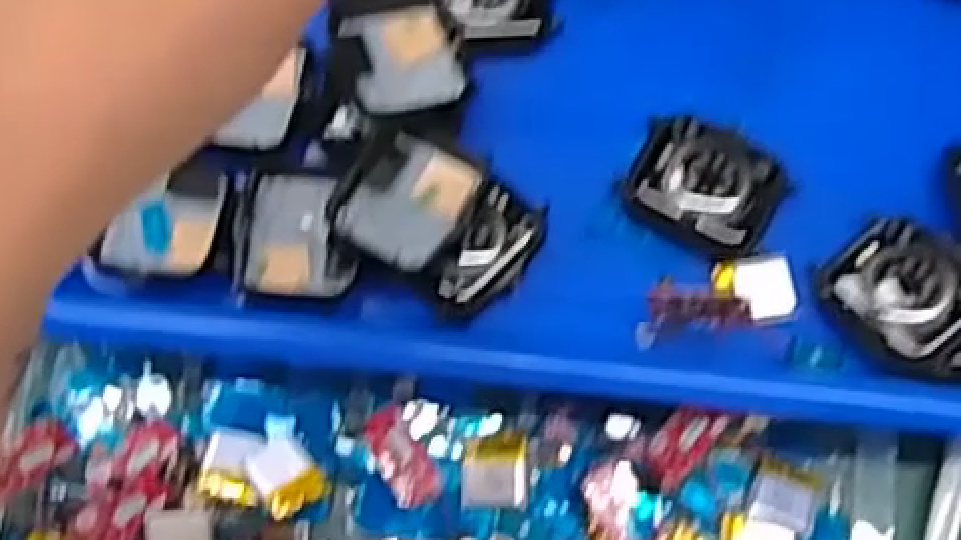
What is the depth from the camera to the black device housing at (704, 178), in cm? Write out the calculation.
Edge pixels: (637, 151), (772, 221)
Real span across the line of sight ≈ 4.4 cm
Span in pixels = sqrt((772 - 637)^2 + (221 - 151)^2) = 152 px
Focal length ≈ 1180 px
Distance from the camera = focal length * real span / span in pixels = 1180 * 4.4 / 152 = 34.2 cm
